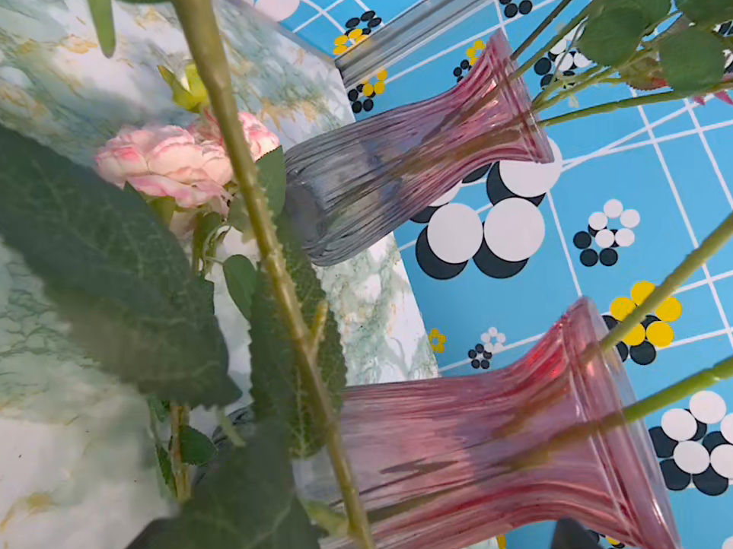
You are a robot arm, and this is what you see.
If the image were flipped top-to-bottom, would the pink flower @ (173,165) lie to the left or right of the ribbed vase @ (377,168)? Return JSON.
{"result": "left"}

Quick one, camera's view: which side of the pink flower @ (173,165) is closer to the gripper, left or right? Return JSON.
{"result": "right"}

